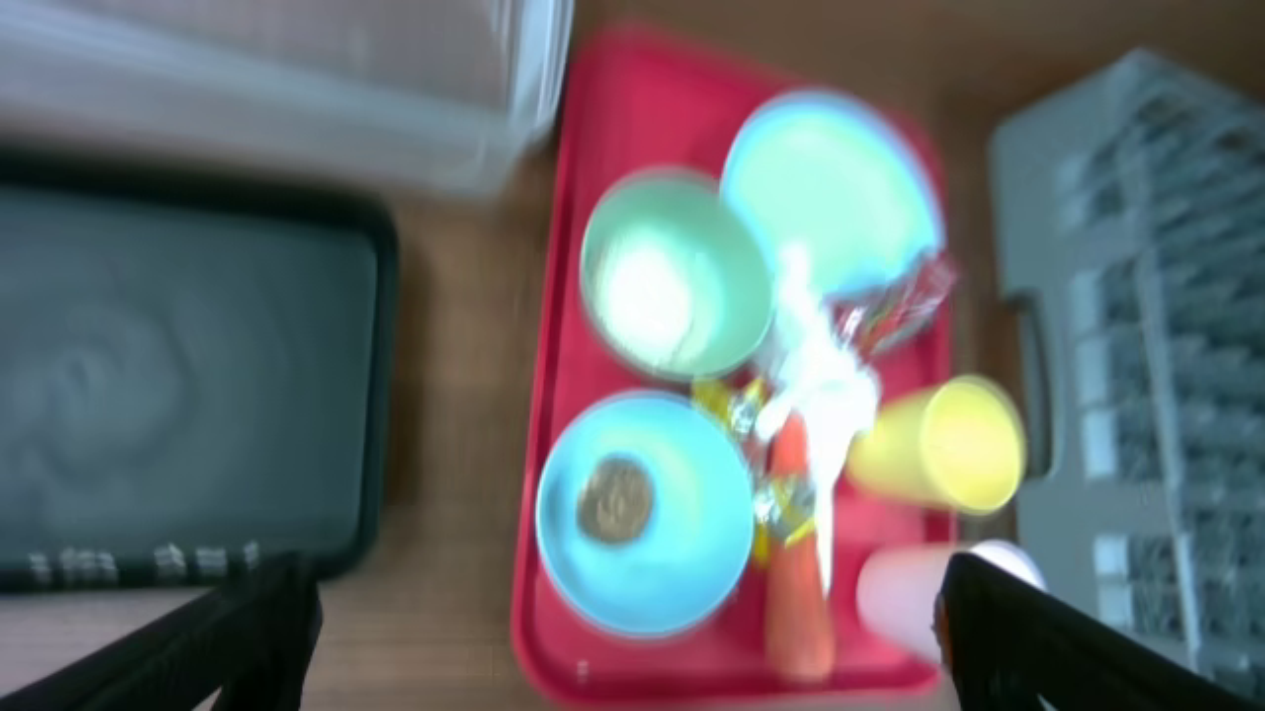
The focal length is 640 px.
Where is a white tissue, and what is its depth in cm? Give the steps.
Pixel: (823, 384)
Endpoints: (758, 417), (872, 420)
Size in pixels = √((872 − 758)² + (420 − 417)²) = 114 px
Real size ≈ 7.0 cm
Distance from the camera = focal length × real size ÷ size in pixels = 640 × 7.0 ÷ 114 = 39.3 cm
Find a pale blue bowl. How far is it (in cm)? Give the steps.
Pixel: (643, 585)
Endpoints: (644, 392), (644, 636)
Size in pixels = 636 − 392 = 244 px
Real size ≈ 12.2 cm
Distance from the camera = focal length × real size ÷ size in pixels = 640 × 12.2 ÷ 244 = 32.0 cm
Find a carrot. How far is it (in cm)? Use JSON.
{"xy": [797, 623], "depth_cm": 35.3}
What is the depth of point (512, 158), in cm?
32.4
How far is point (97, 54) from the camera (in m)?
0.245
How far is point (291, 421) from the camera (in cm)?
31.3
